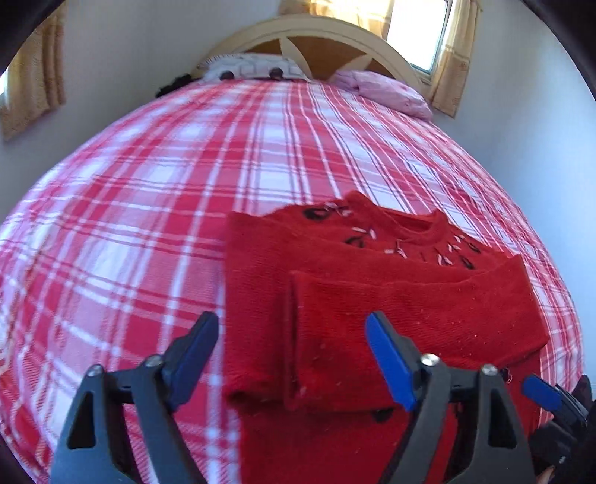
Operator: Who's closer to the camera, the point at x=112, y=276 or the point at x=187, y=216?
Robot: the point at x=112, y=276
Operator: the depth at the point at x=332, y=366? Roughly is fine.
Robot: approx. 13 cm
Operator: How much farther from the camera is the point at x=198, y=92 than the point at x=234, y=396? Roughly is fine.
Robot: approx. 55 cm
Operator: closest to cam between the plaid bed at pixel x=149, y=186 and the point at x=396, y=195?
Robot: the plaid bed at pixel x=149, y=186
Operator: Guess how far the point at x=138, y=280 is from the lens. Roughly is fine.
Robot: approx. 17 cm
Operator: Give an estimate of the distance between the plaid bed at pixel x=149, y=186 and the point at x=187, y=216. Roughly is fine.
Robot: approx. 10 cm
